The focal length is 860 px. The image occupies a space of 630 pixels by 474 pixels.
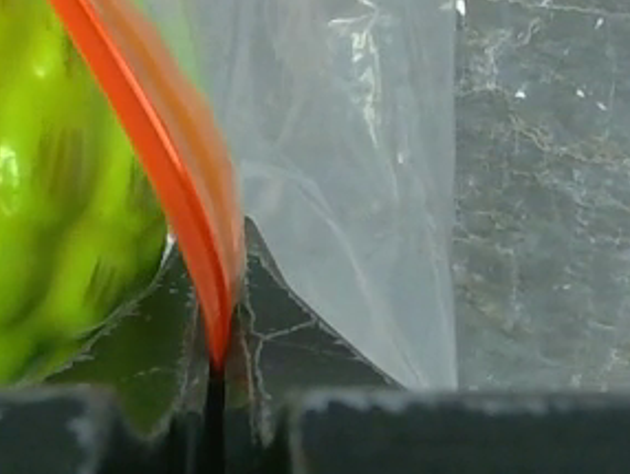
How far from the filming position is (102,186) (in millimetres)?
107

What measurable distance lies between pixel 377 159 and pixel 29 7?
0.828ft

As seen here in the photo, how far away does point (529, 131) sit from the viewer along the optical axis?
368 millimetres

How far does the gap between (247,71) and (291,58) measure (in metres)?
0.019

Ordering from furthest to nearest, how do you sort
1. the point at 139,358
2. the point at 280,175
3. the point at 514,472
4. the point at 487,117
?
the point at 487,117 > the point at 280,175 > the point at 139,358 > the point at 514,472

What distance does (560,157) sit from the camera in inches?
14.58

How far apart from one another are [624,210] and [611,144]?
0.028 meters

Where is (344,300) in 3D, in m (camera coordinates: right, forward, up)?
(0.011, 0.342, -0.024)

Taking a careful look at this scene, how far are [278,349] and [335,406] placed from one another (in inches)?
2.21

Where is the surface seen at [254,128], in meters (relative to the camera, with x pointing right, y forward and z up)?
(-0.023, 0.328, 0.042)

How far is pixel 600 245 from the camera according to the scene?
1.226ft

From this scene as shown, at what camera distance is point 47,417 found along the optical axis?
3.4cm

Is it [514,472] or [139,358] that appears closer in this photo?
[514,472]

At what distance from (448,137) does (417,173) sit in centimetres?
2.1

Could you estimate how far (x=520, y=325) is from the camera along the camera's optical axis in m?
0.369

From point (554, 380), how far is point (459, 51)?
0.140m

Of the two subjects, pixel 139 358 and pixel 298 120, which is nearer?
pixel 139 358

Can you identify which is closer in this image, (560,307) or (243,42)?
(243,42)

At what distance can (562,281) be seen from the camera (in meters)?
0.371

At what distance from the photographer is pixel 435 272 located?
1.183ft

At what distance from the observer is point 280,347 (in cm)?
9.1

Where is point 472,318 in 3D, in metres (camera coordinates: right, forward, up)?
(0.063, 0.365, -0.032)

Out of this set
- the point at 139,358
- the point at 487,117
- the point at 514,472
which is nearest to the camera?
the point at 514,472
